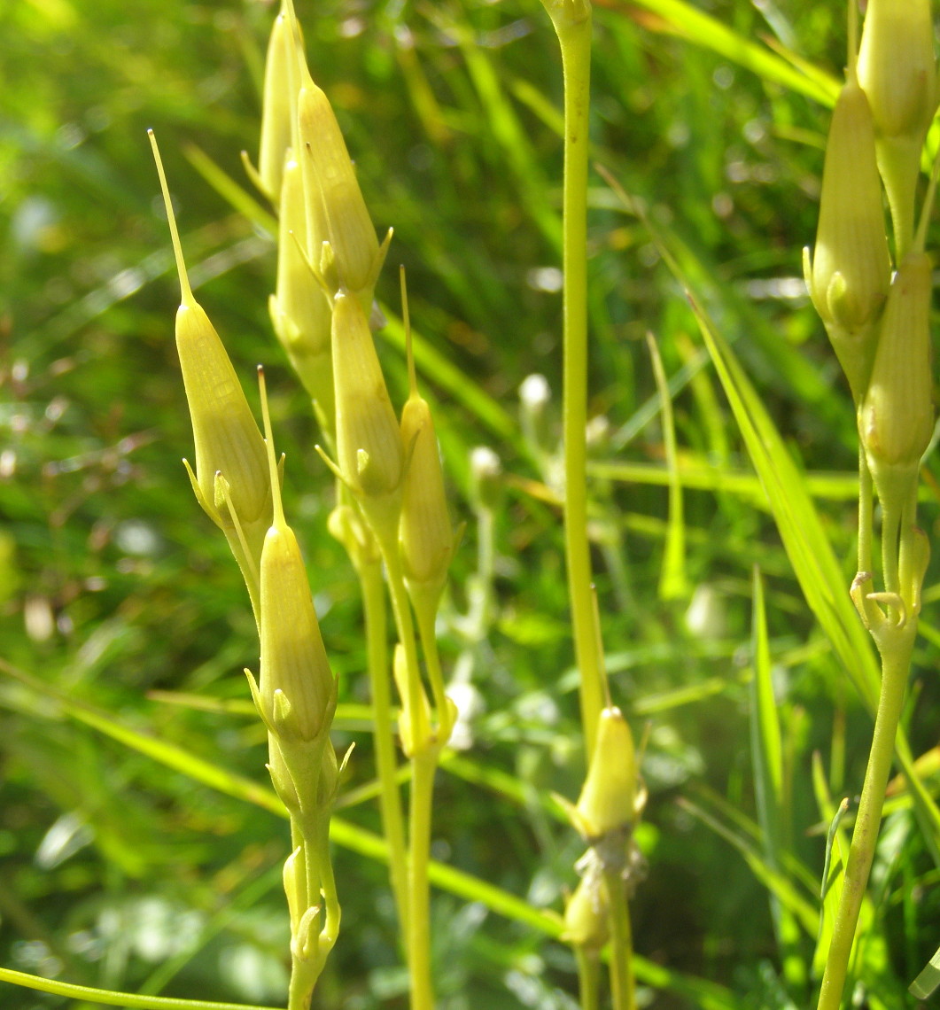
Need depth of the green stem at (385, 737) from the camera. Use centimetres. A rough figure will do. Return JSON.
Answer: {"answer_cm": 11}
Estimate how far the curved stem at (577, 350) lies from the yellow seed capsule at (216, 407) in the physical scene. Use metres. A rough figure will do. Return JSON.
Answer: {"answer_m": 0.02}
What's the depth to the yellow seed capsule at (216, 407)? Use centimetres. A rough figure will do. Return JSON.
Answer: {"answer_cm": 9}
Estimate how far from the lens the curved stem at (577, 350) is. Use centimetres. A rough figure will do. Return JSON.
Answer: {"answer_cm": 10}
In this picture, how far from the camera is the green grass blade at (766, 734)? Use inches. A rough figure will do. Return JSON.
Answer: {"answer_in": 4}
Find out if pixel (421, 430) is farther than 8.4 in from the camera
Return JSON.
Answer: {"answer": false}
